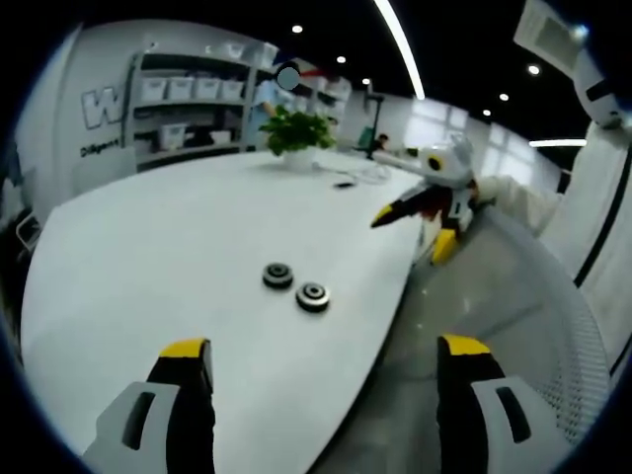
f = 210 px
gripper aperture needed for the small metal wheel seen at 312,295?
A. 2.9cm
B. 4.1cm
B. 4.1cm
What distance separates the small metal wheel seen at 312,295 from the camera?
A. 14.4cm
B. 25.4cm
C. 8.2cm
B. 25.4cm
